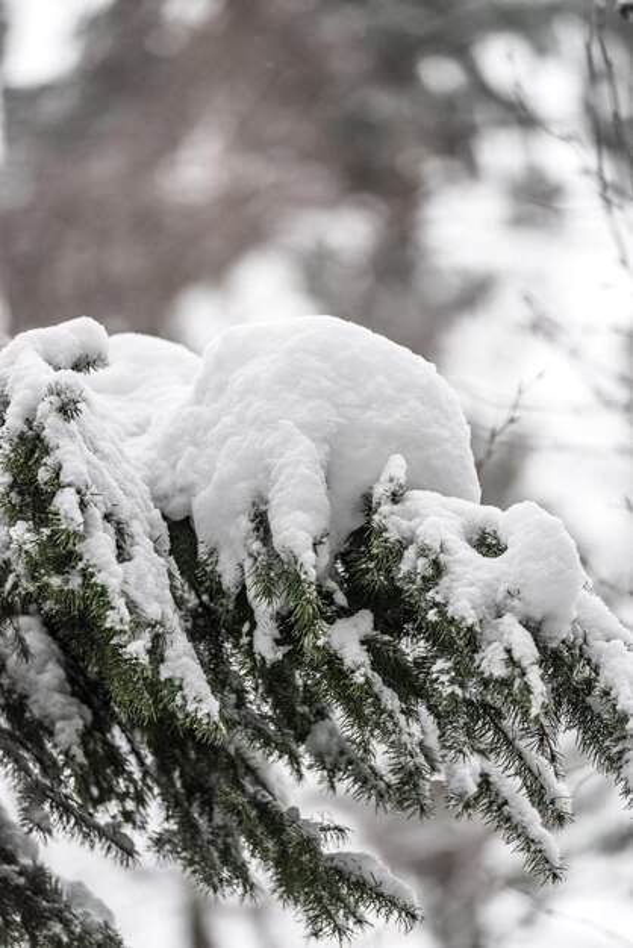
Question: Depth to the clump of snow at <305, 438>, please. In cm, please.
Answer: 96 cm

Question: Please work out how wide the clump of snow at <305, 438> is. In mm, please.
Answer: 220 mm

